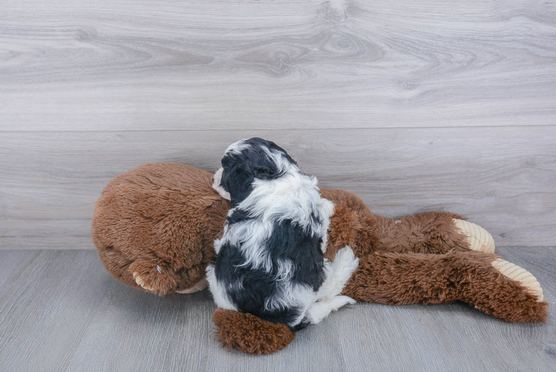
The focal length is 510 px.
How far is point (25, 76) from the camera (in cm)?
75.2
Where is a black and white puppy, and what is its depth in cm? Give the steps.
Location: (274, 240)
Opposite edges: (247, 139), (300, 329)
Size in pixels = √((300 - 247)² + (329 - 139)²) = 197 px
Actual size ≈ 23.9 cm
Distance = focal length · actual size / size in pixels = 510 · 23.9 / 197 = 61.9 cm
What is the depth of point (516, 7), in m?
0.730
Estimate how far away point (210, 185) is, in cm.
70.6
